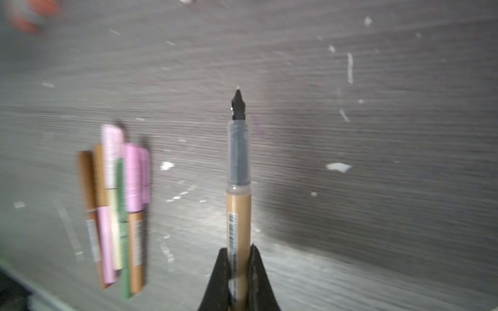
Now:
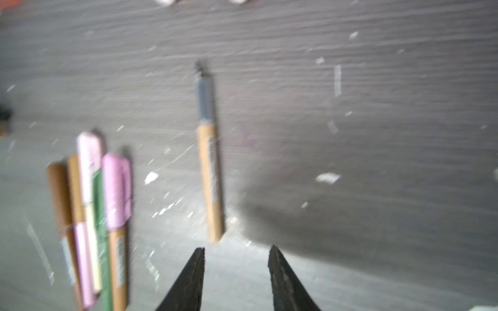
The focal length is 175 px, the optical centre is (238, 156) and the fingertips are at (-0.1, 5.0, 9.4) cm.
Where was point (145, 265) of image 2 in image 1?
[160, 248]
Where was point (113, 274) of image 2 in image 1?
[132, 255]
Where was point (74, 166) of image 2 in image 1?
[99, 154]
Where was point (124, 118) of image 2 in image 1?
[143, 111]
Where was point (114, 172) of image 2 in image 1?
[133, 161]
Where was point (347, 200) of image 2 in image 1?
[358, 190]
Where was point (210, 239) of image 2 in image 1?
[221, 227]
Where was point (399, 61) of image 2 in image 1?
[415, 46]
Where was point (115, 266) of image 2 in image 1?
[133, 247]
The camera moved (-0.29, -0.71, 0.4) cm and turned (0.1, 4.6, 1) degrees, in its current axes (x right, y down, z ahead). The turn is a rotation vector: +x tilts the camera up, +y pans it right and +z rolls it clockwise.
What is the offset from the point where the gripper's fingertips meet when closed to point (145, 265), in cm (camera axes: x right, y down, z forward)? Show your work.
Match in image 1: (160, 248)
Lens distortion: small
Corrected for the turn = (160, 248) rotated by (-0.1, -4.6, -1) degrees = (144, 254)
Parallax in y = 254 - 265 = -11 px
Pixels from centre = 254 - 156 = 98 px
Depth = (focal length * move down - pixels from centre * move ahead) / parallax = (175 * (-0.71) - 98 * 0.4) / (-11) = (-124.25 - 39.2) / (-11) = -163.45 / (-11) = 14.9 cm
Right of the camera ~ -8.0 cm
Down from the camera ~ 8.7 cm
Offset = (right, down, depth) - fingertips = (-8.0, 8.7, 14.9) - (-0.1, 5.0, 9.4) = (-7.9, 3.7, 5.5) cm
Between the fingers? no
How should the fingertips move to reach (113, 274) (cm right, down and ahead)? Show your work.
Match in image 1: (132, 255)
Lens distortion: small
Corrected for the turn = (132, 255) rotated by (-0.1, -4.6, -1) degrees = (114, 263)
Parallax in y = 263 - 274 = -11 px
Pixels from centre = 263 - 156 = 107 px
Depth = (focal length * move down - pixels from centre * move ahead) / parallax = (175 * (-0.71) - 107 * 0.4) / (-11) = (-124.25 - 42.8) / (-11) = -167.05 / (-11) = 15.2 cm
Right of the camera ~ -10.9 cm
Down from the camera ~ 9.6 cm
Offset = (right, down, depth) - fingertips = (-10.9, 9.6, 15.2) - (-0.1, 5.0, 9.4) = (-10.8, 4.6, 5.8) cm
Between the fingers? no
